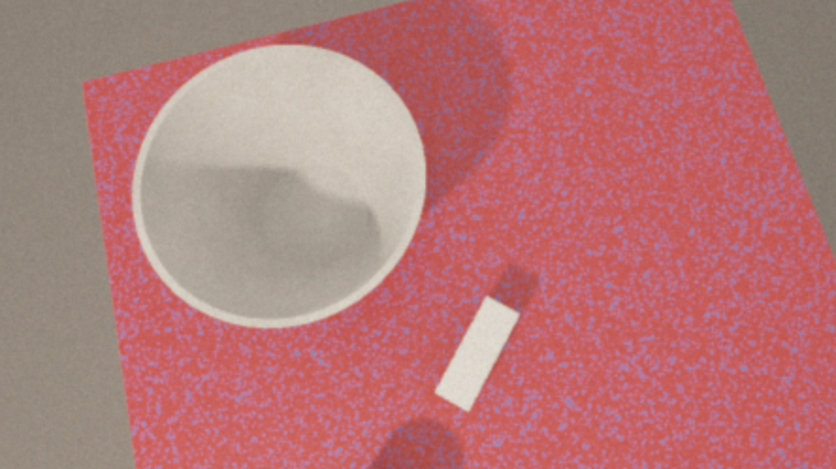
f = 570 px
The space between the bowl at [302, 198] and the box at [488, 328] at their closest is 7.0 cm.
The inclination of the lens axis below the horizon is 76 degrees.
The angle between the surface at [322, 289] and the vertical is 29 degrees.
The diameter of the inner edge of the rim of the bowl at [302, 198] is 16.2 cm.
